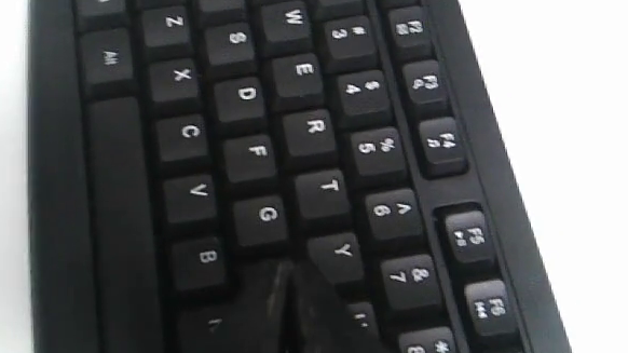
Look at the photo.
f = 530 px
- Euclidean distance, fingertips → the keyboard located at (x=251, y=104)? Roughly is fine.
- about 0.07 m
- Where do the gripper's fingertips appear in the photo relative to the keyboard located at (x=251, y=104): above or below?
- below
